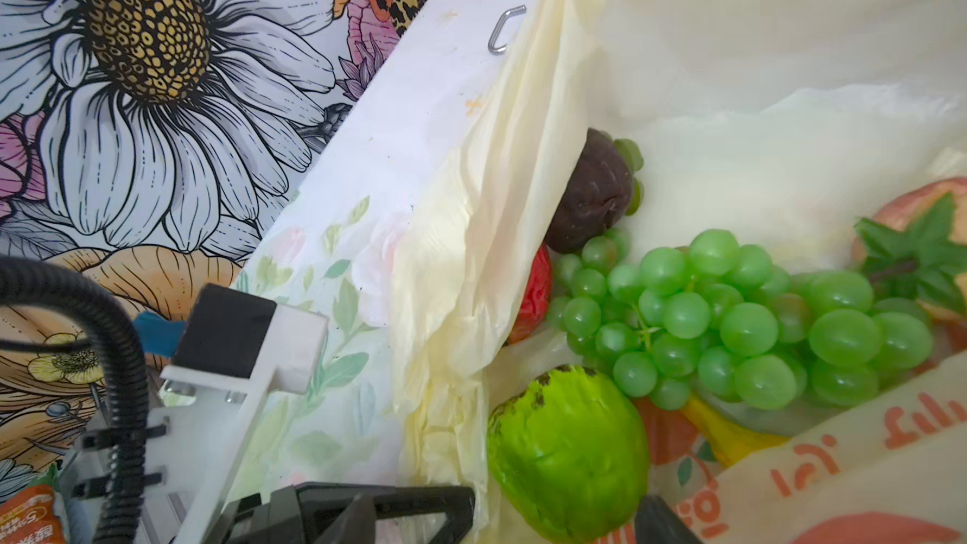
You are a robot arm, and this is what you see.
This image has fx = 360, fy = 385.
The sideways correction needed to align the end effector with the green round fruit is 25 millimetres to the right.
The approach-axis offset between the TCP and the green round fruit is 43 millimetres.
